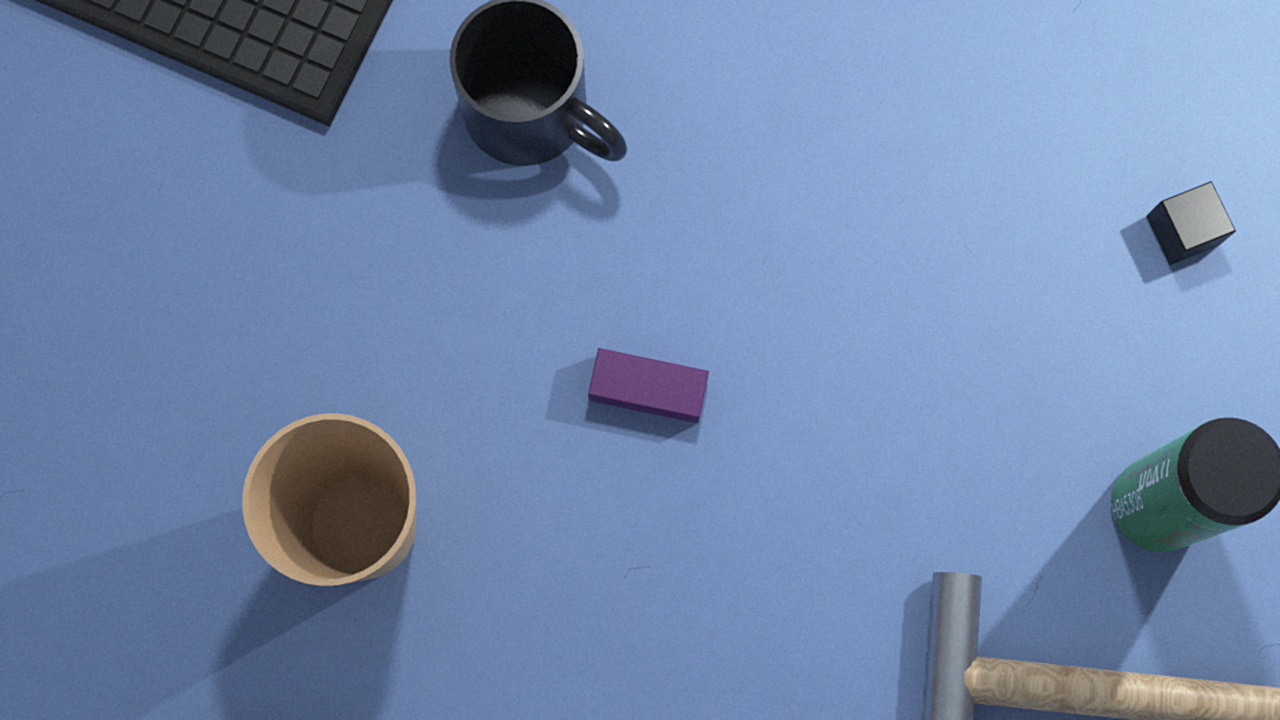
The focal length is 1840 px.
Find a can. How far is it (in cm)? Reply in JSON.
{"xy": [1198, 486], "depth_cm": 88.8}
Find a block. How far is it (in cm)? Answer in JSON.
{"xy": [1190, 223], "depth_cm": 102.1}
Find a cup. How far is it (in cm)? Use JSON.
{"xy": [331, 501], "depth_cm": 101.4}
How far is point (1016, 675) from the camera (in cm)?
97.6
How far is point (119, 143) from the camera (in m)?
1.060
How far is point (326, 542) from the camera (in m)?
1.010
